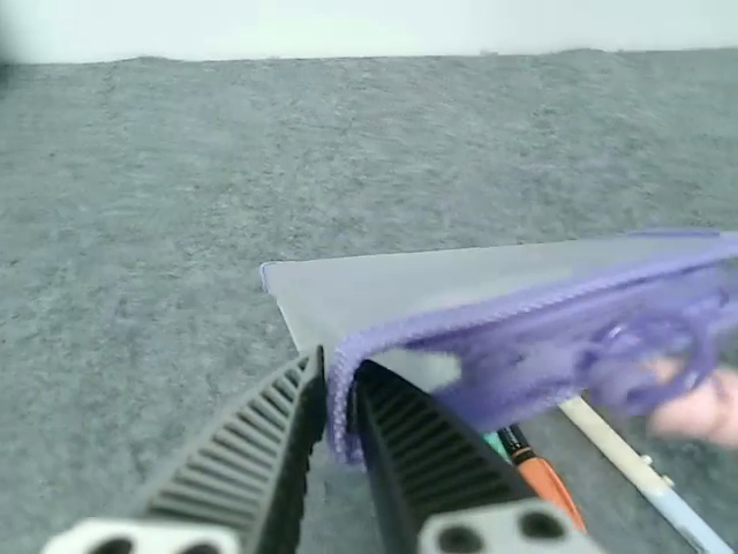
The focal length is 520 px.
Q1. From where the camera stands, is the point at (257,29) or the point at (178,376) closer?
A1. The point at (178,376), it seems.

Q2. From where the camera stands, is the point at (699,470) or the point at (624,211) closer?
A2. The point at (699,470), it seems.

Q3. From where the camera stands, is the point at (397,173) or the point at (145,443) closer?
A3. The point at (145,443), it seems.

